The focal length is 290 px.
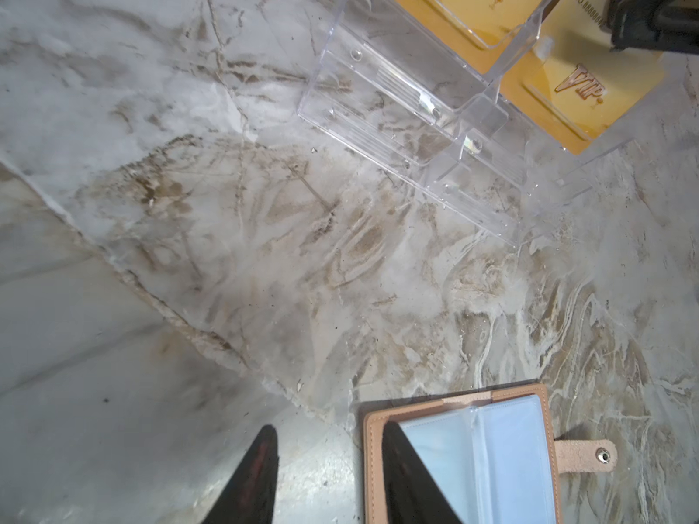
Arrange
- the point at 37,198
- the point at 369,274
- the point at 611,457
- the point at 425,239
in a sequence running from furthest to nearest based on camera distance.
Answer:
the point at 611,457
the point at 425,239
the point at 369,274
the point at 37,198

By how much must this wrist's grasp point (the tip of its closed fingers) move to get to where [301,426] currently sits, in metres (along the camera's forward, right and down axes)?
(0.055, -0.018, 0.024)

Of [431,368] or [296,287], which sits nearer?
[296,287]

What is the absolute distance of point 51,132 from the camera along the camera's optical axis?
4.72 inches

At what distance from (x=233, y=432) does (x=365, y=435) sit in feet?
0.228

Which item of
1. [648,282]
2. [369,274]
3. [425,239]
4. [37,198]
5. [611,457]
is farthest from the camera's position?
[648,282]

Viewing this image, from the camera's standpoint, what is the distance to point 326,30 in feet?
0.657

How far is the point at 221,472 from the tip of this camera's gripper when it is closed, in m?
0.070

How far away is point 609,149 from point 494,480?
14.30 inches

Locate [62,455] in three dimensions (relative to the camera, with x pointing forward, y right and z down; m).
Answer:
(0.102, -0.110, 0.069)

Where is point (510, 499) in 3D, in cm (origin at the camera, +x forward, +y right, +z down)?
(19.2, 10.3, 14.4)

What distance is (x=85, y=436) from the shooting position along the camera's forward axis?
4.20 inches

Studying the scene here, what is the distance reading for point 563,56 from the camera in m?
0.183

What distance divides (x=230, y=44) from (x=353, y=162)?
9.2 cm

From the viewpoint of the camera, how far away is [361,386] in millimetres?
166

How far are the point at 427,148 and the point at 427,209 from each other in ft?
0.146

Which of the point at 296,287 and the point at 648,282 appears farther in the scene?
the point at 648,282

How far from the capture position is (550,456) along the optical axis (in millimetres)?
219

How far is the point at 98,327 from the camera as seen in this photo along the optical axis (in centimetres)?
11.5

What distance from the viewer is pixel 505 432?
0.659 feet

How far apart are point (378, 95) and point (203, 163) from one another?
5.09 inches

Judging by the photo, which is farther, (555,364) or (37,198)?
(555,364)

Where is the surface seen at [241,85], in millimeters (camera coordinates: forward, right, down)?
(165, -61, -91)

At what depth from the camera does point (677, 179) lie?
0.440 m

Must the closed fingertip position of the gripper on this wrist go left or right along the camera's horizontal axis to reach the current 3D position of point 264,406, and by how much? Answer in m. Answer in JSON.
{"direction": "left", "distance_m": 0.035}

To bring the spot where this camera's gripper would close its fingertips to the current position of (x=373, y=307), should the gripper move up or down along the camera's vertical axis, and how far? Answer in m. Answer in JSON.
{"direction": "up", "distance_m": 0.029}

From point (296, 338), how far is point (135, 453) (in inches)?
3.18
